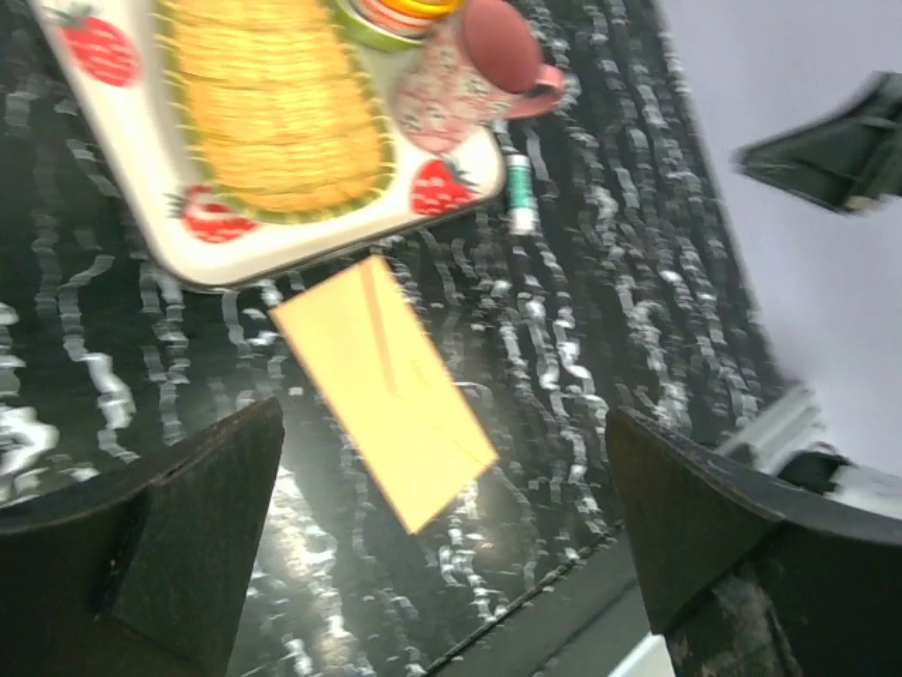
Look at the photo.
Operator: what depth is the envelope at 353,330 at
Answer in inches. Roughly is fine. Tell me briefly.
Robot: The depth of the envelope at 353,330 is 18 in.
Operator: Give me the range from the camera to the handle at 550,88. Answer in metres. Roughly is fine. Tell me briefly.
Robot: The depth of the handle at 550,88 is 0.49 m.
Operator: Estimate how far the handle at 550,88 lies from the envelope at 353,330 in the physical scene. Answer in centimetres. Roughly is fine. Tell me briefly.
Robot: Going straight from the envelope at 353,330 to the handle at 550,88 covers 28 cm.
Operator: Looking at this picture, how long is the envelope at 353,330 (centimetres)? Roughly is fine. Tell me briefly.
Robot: The actual length of the envelope at 353,330 is close to 22 cm.
